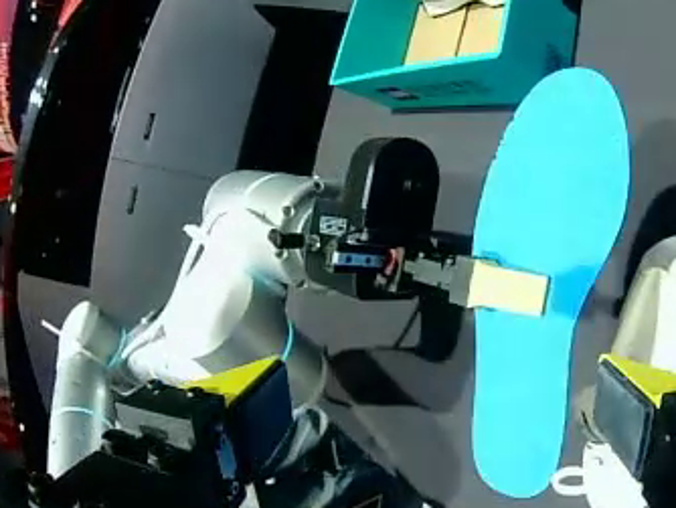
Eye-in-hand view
I'm trying to figure out how much farther back the spot at pixel (270, 341) is than the insole at (545, 249). Any idea?
0.18 meters

I'm trying to figure out how much farther back the spot at pixel (120, 114) is than the spot at pixel (282, 326). Any idea?
1.71 meters

I'm trying to figure out how much farther back the spot at pixel (185, 241) is than the spot at pixel (152, 92). Any idea?
0.33 meters

How much distance separates the camera from the spot at pixel (118, 258)?
2.30 meters

Along the viewing direction, how far away is the spot at pixel (183, 160)?
2.36 meters

Calculate the distance from the insole at (545, 249) to the spot at pixel (120, 114).
2.45 meters

